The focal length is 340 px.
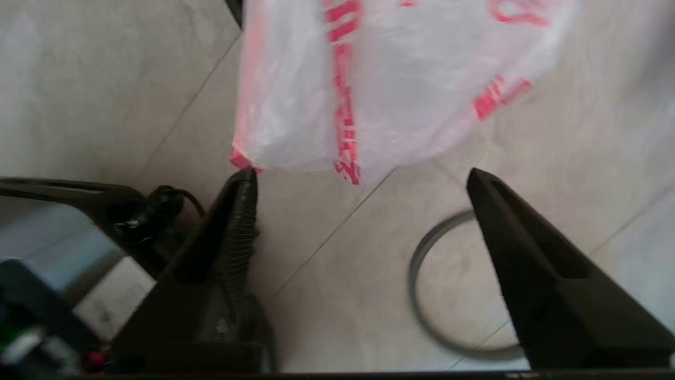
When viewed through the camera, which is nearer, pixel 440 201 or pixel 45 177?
pixel 440 201

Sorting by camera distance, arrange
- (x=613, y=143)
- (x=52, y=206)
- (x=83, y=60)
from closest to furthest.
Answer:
(x=52, y=206), (x=613, y=143), (x=83, y=60)

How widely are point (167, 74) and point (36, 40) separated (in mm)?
225

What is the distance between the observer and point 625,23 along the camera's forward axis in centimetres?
43.3

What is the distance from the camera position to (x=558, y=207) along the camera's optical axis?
1.615ft

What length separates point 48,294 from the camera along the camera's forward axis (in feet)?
1.087

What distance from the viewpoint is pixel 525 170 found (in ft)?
1.600

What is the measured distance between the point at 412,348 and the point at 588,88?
1.553ft

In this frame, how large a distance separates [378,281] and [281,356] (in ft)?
0.777

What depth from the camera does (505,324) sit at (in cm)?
54.3

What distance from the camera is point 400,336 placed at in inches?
22.49

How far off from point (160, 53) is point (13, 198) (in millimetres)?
300

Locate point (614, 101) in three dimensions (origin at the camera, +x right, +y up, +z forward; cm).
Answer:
(37.2, 12.1, 45.3)

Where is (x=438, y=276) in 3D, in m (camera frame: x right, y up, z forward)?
(0.158, -0.136, 0.540)

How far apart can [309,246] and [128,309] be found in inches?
11.11

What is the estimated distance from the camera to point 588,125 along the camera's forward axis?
0.464 m

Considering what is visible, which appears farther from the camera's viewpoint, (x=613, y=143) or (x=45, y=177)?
(x=45, y=177)

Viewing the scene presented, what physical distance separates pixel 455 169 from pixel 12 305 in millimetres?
551

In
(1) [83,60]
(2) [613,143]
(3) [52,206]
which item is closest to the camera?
(3) [52,206]

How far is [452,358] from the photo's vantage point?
56.5 cm

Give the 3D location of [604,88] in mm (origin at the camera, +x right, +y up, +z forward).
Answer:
(357, 138, 452)

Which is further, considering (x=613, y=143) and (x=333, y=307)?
(x=333, y=307)

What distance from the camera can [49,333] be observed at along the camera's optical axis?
34.2 centimetres
